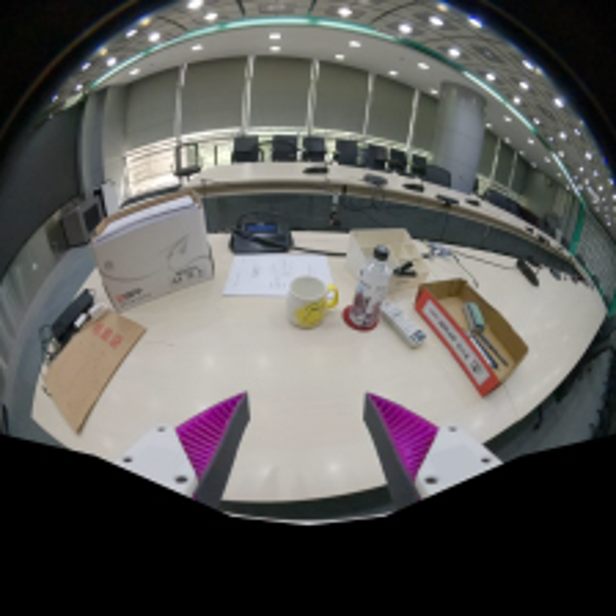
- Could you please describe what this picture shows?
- A wide fisheye view shows a gripper with two purple-ribbed fingers in front of a pale table holding various everyday items, in a large meeting room with rows of black chairs.
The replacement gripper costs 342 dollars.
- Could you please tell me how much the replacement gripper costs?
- The replacement gripper costs 342 dollars.
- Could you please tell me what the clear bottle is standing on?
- The clear bottle is standing on a round red coaster.
- How far does the white paper located at (262, 273) sit from the yellow mug located at (314, 301), in m?
- ~0.252 m
- What's the camera depth reading for the yellow mug located at (314, 301), in m?
- Around 0.484 m.
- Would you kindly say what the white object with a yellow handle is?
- It is a mug.
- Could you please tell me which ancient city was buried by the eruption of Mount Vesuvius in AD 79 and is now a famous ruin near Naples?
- Pompeii
